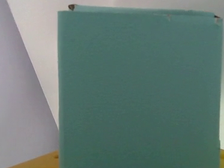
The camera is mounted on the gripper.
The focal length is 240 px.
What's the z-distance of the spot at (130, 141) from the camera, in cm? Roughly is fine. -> roughly 6 centimeters
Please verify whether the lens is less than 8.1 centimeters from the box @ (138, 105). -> yes
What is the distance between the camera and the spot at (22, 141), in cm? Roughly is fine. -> roughly 67 centimeters
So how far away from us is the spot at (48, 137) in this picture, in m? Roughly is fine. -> roughly 0.72 meters
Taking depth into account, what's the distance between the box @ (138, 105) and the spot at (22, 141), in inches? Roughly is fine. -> roughly 27 inches
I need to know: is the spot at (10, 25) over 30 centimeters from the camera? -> yes
